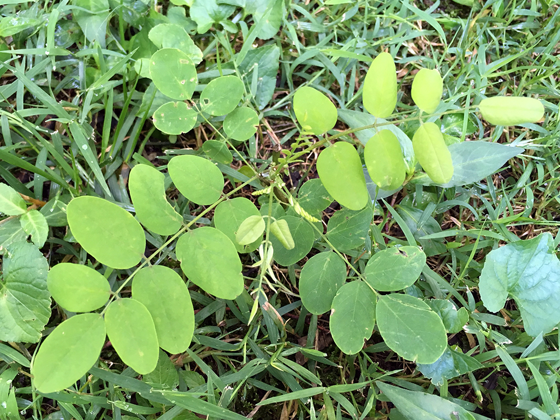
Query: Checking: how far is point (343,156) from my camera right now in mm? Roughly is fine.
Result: About 189mm
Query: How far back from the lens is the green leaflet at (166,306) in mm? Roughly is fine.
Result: About 172mm
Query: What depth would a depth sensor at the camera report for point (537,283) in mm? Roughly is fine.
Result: About 222mm
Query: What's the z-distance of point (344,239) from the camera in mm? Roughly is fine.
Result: About 220mm
